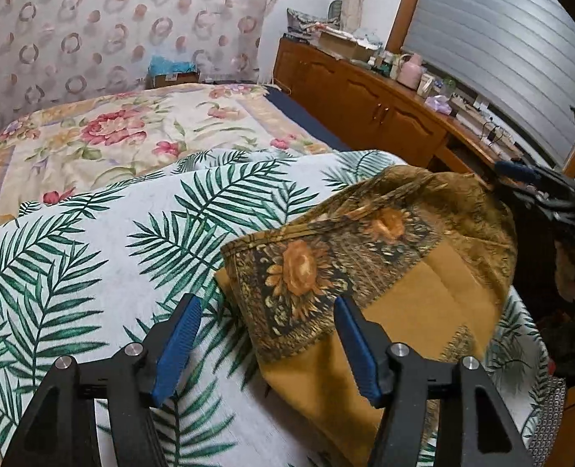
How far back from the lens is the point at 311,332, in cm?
12.3 cm
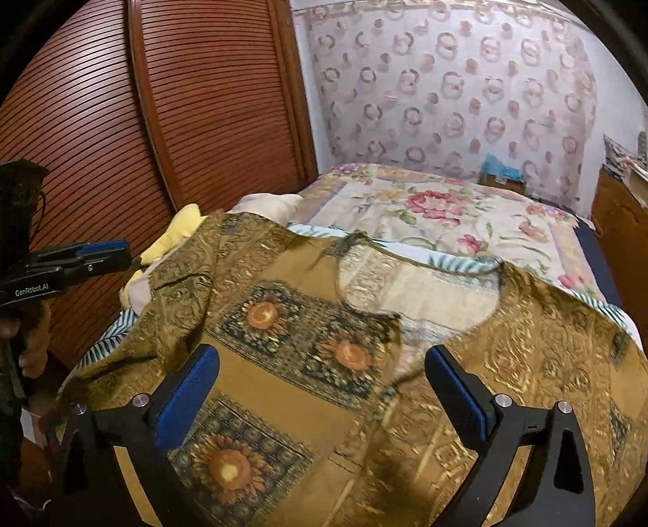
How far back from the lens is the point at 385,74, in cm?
139.2 cm
